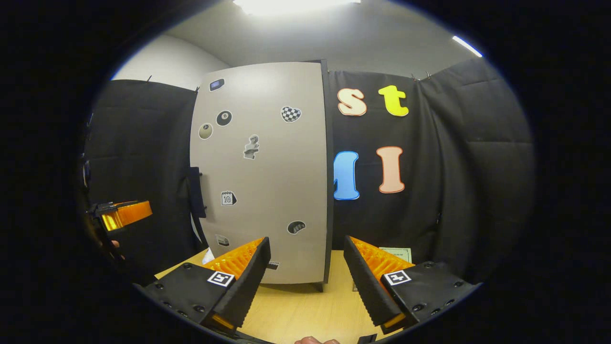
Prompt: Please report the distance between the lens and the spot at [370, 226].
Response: 84.6 centimeters.

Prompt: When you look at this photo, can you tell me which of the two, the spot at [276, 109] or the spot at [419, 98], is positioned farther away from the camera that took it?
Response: The spot at [419, 98].

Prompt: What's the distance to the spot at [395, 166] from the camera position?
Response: 81.4 centimeters.

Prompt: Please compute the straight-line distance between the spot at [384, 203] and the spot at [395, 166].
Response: 26.7 centimeters.

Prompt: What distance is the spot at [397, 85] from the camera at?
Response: 78.5 centimeters.

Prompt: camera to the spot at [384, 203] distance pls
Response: 82.7 centimeters.

